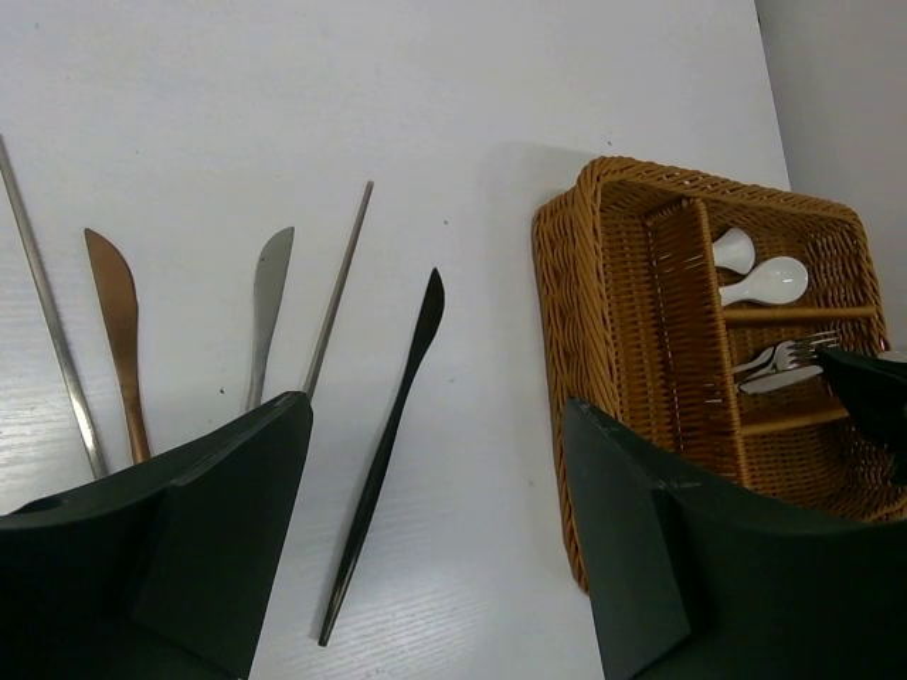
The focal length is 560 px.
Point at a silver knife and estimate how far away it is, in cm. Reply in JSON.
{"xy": [267, 305], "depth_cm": 28.1}
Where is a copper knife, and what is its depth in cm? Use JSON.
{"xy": [121, 333], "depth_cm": 24.4}
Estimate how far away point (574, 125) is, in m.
0.428
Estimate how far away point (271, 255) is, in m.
0.286
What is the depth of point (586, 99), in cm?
44.0
